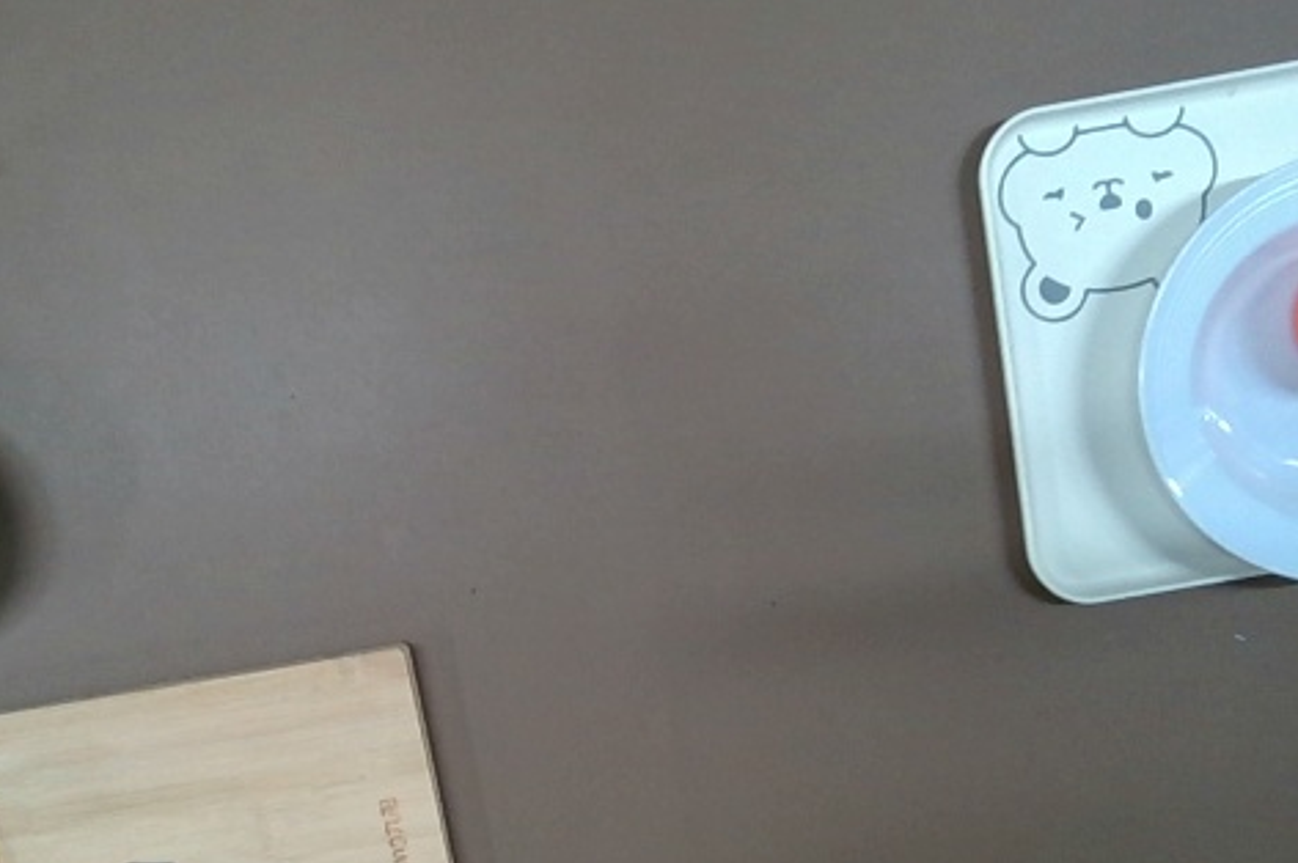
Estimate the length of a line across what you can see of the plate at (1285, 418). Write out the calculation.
Real size ≈ 21.8 cm
Opposite edges: (1285, 166), (1285, 575)
Size in pixels = 575 - 166 = 409 px
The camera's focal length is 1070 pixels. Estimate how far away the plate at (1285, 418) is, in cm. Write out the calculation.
Distance = focal length × real size / size in pixels = 1070 × 21.8 / 409 = 57.0 cm
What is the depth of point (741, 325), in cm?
58.1
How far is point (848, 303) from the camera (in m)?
0.578
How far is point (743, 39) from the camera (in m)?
0.564
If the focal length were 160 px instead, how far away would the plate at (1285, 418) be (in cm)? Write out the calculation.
Distance = focal length × real size / size in pixels = 160 × 21.8 / 409 = 8.5 cm
